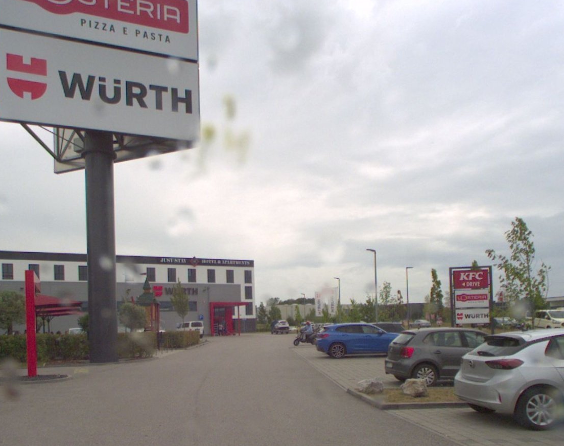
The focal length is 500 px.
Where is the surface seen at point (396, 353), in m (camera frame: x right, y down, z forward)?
(2.83, 3.28, 12.61)

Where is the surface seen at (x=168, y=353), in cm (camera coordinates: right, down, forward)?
(-610, 677, 2513)

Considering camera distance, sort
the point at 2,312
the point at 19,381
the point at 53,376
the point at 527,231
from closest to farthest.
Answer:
1. the point at 19,381
2. the point at 53,376
3. the point at 2,312
4. the point at 527,231

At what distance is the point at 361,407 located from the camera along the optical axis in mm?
9032

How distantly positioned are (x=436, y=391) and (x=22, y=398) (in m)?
9.16

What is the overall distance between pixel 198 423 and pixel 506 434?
442cm

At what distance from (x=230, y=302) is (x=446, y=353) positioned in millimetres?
52848

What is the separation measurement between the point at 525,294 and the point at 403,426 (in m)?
16.5

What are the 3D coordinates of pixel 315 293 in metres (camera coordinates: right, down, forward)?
(5.04, 11.31, 80.02)

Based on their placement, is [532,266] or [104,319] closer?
[104,319]

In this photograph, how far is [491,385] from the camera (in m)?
7.43

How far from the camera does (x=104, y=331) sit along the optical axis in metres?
19.7

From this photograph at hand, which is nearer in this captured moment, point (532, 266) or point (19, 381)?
point (19, 381)

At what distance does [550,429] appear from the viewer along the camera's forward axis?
23.6 feet

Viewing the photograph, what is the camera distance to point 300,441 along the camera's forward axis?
626 cm

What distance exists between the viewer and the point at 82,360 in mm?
20399

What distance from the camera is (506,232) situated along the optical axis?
22.6 meters

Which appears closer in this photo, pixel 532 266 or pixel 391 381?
pixel 391 381

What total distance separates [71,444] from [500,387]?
6.14m

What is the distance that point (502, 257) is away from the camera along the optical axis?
2279 cm

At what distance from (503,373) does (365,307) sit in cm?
4824

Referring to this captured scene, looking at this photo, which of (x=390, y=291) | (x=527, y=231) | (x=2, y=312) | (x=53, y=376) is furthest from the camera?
(x=390, y=291)

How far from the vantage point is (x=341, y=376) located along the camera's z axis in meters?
14.6
